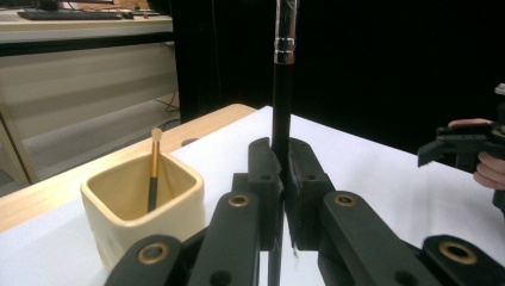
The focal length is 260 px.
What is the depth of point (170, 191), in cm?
28.0
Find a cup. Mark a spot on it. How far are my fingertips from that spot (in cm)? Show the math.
Where the fingertips would meet: pixel (274, 160), depth ≈ 11.4 cm
Cup: pixel (143, 201), depth ≈ 27.3 cm
Ahead = object depth - fingertip depth = 27.3 - 11.4 = 15.9 cm
Right of the fingertips ≈ -12.6 cm
Down from the fingertips ≈ 5.5 cm
Distance = √(ahead² + right² + down²) = √(15.9² + (-12.6)² + 5.5²) = 21.0 cm
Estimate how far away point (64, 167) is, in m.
1.405
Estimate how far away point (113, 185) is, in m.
0.241
